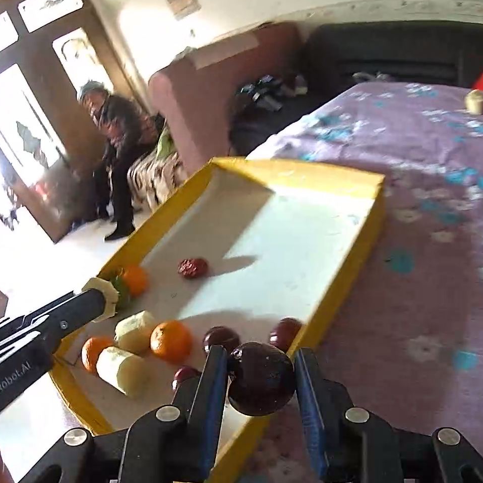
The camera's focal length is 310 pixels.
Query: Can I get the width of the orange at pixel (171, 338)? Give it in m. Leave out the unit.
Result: 0.033
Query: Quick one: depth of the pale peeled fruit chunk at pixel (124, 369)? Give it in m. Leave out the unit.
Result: 0.217
